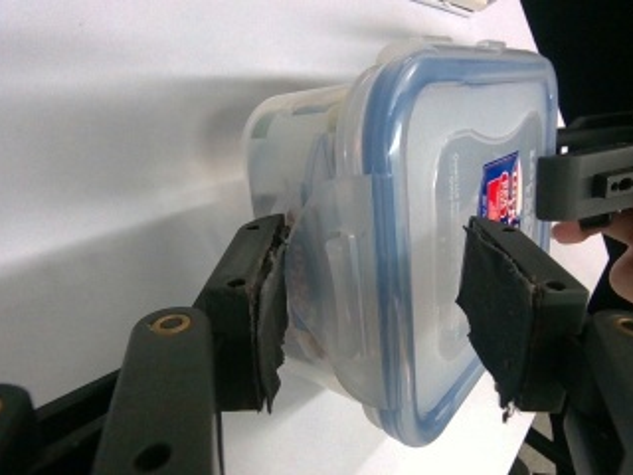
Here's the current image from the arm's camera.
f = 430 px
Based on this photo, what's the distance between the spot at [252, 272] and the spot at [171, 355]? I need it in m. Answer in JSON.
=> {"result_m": 0.021}
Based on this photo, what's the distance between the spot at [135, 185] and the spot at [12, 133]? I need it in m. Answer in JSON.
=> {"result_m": 0.028}
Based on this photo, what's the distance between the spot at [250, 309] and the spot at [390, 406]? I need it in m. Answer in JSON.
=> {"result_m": 0.038}
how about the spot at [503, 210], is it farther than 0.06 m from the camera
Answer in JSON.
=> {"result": true}
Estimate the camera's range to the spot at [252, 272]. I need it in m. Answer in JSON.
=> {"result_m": 0.077}
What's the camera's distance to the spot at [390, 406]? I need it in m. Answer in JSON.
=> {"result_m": 0.087}
